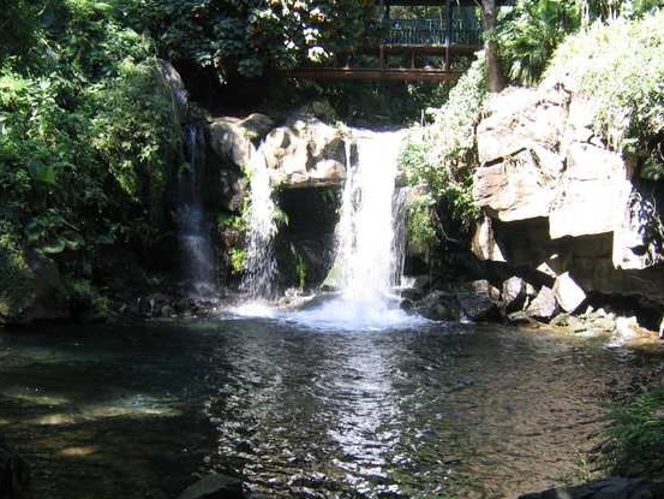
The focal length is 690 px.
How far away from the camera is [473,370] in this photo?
1051 cm

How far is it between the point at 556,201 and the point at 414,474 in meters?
9.05

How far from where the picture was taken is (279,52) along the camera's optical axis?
2119 cm

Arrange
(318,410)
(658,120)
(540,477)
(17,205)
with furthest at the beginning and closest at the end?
(17,205) > (658,120) > (318,410) > (540,477)

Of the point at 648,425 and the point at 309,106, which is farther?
the point at 309,106

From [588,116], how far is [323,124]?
27.6 feet

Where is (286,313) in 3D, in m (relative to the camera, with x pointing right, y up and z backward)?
(-1.06, -1.48, -16.12)

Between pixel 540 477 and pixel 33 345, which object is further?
pixel 33 345

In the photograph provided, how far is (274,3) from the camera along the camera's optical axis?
21.0 m

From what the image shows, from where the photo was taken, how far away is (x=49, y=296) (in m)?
13.5

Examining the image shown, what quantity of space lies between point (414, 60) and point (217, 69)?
7.25m

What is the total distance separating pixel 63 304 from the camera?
1373cm

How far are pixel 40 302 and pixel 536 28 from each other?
12861 millimetres

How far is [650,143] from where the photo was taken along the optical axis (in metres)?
11.7

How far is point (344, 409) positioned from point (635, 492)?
5.18m

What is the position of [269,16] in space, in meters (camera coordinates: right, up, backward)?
(-1.86, 6.91, -20.79)

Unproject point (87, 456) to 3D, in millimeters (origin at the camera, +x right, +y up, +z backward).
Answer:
(-2329, -1963, -6523)

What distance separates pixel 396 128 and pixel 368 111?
1317 millimetres

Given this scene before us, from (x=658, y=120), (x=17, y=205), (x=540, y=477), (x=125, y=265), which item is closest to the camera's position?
(x=540, y=477)

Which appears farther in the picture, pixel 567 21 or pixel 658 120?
pixel 567 21

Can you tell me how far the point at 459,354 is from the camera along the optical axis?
38.5 ft

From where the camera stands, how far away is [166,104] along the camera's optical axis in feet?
56.7

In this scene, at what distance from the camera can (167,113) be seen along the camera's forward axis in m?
17.2
